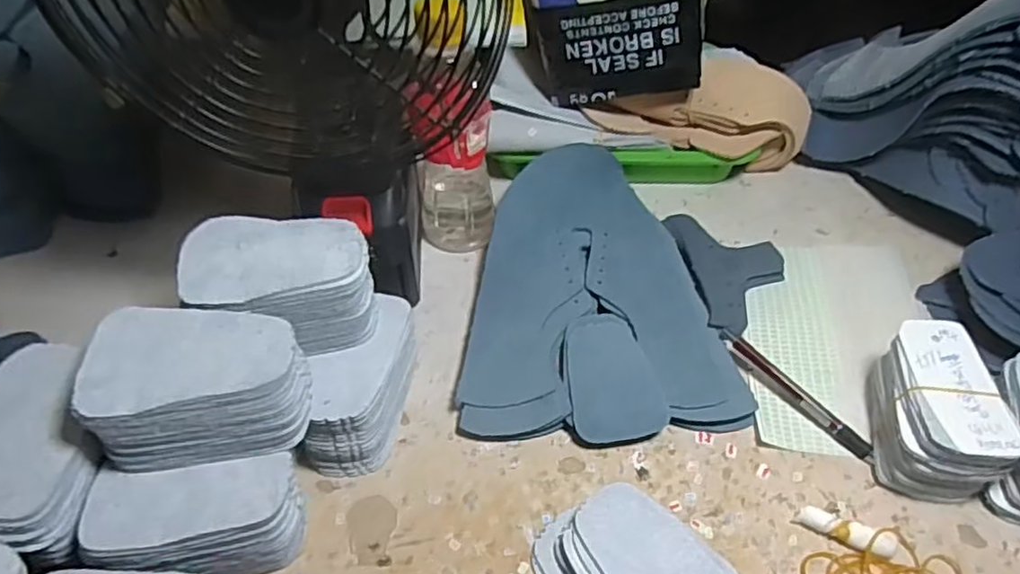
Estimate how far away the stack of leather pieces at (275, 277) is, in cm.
39.4
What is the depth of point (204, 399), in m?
0.33
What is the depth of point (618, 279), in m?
0.49
